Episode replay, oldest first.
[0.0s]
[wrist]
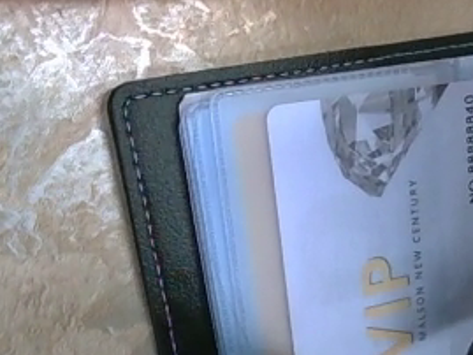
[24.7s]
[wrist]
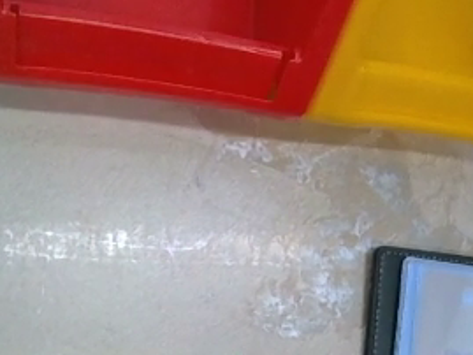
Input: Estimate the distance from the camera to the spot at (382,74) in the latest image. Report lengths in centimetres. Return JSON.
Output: {"answer_cm": 26.3}
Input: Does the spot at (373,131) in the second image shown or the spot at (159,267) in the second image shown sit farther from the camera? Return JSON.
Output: {"answer": "spot at (373,131) in the second image shown"}
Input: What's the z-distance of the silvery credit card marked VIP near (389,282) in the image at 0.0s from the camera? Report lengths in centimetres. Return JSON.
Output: {"answer_cm": 15.3}
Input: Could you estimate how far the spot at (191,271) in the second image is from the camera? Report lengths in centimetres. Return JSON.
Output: {"answer_cm": 27.4}
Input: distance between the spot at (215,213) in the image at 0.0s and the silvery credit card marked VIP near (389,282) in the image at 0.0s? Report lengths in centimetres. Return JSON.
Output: {"answer_cm": 4.4}
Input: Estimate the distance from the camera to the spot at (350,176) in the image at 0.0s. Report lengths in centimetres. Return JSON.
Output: {"answer_cm": 14.9}
